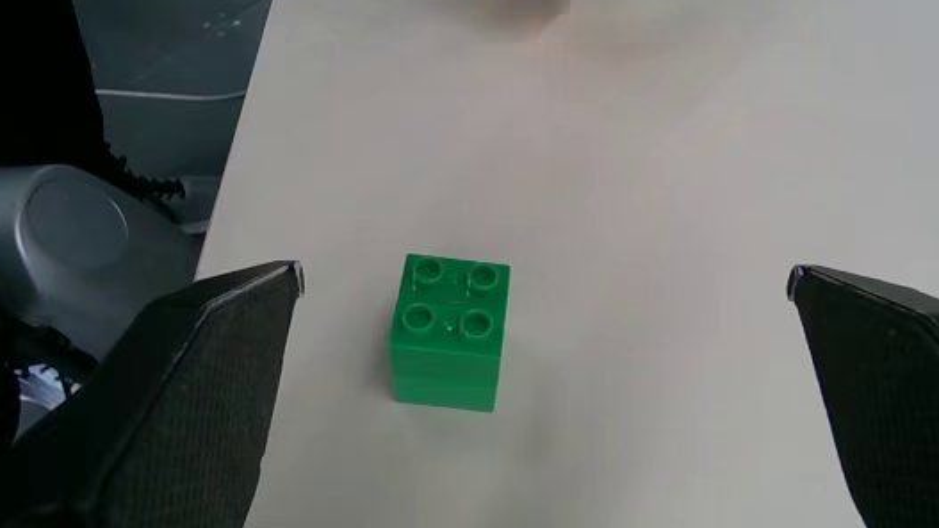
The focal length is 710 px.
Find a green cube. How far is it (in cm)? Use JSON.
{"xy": [448, 330], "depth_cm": 18.5}
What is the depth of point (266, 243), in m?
0.241
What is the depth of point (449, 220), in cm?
25.3
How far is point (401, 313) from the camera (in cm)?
18.7
